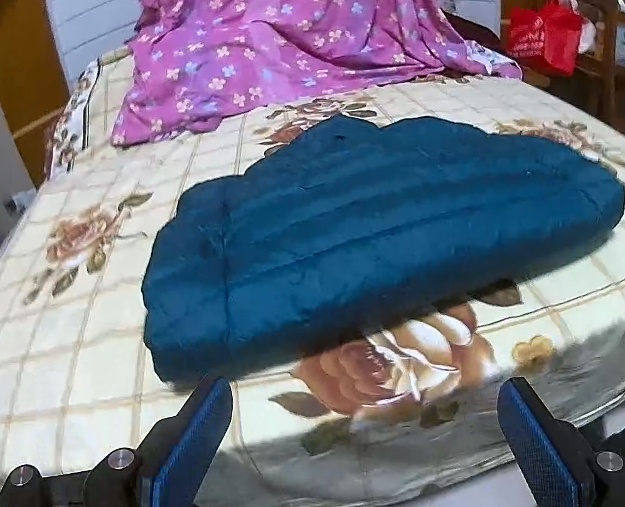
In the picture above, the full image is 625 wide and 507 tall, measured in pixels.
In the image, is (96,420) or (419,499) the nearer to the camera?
(96,420)

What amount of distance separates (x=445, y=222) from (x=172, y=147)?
71.3 cm

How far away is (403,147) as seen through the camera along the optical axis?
18.53 inches

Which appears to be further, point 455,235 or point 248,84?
point 248,84

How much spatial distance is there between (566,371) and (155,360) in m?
0.413

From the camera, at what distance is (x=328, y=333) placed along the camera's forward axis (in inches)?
13.36

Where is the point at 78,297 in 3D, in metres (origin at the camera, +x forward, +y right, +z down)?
(0.487, -0.344, 0.056)

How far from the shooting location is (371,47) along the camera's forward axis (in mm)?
1171

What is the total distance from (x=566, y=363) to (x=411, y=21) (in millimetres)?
1212

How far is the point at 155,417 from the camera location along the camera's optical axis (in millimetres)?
320

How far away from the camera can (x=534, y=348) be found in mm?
309

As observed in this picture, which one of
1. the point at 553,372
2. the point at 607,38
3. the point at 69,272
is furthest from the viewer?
the point at 607,38

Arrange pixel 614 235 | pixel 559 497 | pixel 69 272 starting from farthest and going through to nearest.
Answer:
pixel 69 272, pixel 614 235, pixel 559 497

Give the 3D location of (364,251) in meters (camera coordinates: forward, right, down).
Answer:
(0.331, 0.045, -0.002)

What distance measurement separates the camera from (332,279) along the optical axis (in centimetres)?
32.3

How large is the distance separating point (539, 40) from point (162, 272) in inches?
60.20

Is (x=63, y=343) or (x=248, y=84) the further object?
(x=248, y=84)

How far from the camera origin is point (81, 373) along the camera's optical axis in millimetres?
376

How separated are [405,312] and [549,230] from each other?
0.173 metres

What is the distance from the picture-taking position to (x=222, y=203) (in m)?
0.466

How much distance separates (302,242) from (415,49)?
1127mm

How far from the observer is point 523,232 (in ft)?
1.096

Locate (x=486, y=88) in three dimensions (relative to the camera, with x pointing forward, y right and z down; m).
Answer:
(0.927, 0.467, -0.474)
